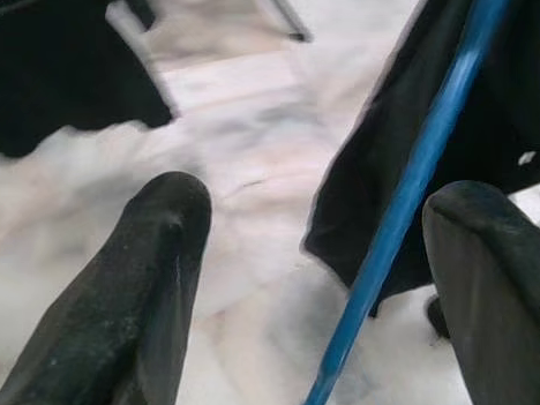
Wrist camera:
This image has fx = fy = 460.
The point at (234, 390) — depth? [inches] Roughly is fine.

About 30 inches

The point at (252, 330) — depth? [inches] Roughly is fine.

About 32 inches

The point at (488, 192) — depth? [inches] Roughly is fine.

About 3 inches

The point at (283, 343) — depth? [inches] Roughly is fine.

About 31 inches

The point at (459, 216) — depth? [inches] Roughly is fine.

About 3 inches

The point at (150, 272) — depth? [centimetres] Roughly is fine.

About 6 centimetres

